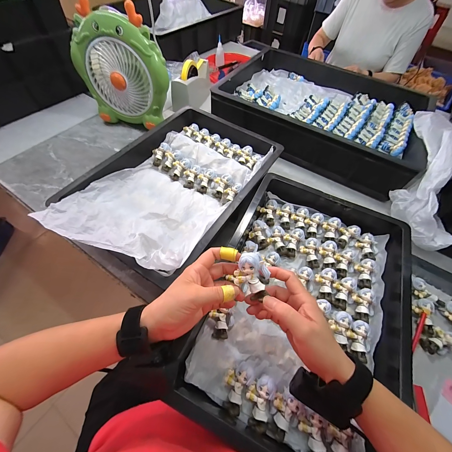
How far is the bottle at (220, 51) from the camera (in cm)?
93.5
